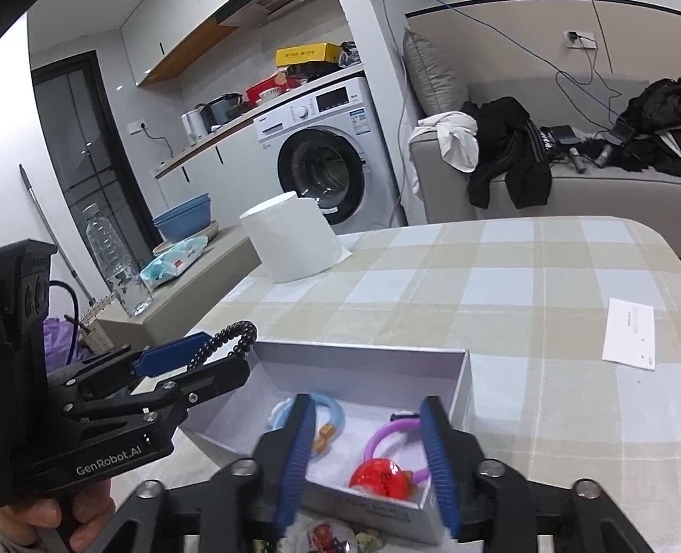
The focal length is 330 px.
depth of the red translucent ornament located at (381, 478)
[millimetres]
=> It's roughly 160 mm from the lens.
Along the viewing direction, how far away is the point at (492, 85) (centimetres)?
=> Maybe 127.5 cm.
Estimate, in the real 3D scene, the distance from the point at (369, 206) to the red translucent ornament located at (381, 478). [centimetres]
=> Just about 135.7 cm.
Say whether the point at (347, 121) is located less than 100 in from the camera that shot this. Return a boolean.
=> True
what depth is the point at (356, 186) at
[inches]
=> The point at (356, 186) sits about 54.3 in away.
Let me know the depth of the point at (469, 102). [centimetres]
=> The point at (469, 102) sits about 123.9 cm away.
